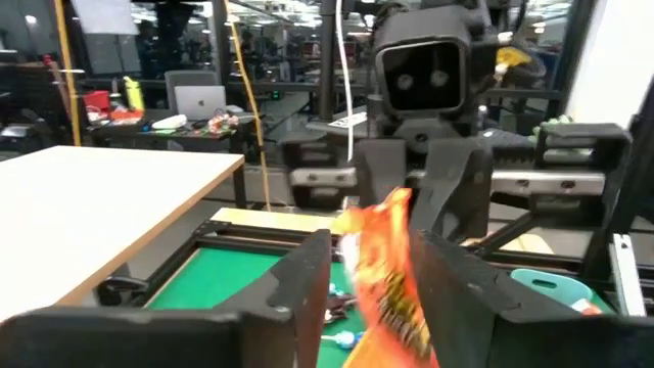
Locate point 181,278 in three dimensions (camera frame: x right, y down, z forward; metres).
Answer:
(-0.256, 0.157, 0.567)

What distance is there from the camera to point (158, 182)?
908 millimetres

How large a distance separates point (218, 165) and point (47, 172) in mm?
482

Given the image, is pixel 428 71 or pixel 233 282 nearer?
pixel 428 71

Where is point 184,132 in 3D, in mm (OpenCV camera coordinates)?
(-811, -306, 1838)

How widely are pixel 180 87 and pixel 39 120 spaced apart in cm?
76.3

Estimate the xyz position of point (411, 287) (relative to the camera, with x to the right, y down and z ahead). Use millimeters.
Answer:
(29, 36, 118)

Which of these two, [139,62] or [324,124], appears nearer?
[324,124]

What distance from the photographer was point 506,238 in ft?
1.809

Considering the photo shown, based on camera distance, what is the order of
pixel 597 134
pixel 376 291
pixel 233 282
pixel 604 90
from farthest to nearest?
pixel 604 90 → pixel 233 282 → pixel 597 134 → pixel 376 291

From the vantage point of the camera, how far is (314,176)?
220 millimetres

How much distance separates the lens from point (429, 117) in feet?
0.642

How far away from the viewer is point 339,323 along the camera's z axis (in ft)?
1.576

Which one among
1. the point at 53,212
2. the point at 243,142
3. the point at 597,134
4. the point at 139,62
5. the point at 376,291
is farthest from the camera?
the point at 139,62

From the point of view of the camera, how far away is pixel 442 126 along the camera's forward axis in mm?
192

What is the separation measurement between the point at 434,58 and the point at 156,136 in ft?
6.195

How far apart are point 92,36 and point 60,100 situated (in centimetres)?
170.4

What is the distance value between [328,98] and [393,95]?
2.949 feet

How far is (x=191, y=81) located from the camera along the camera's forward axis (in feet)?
7.172

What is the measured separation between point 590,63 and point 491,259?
2.956 m

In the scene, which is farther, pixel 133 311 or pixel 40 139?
pixel 40 139

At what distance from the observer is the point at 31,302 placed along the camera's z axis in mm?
477

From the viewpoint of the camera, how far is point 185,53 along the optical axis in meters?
3.237
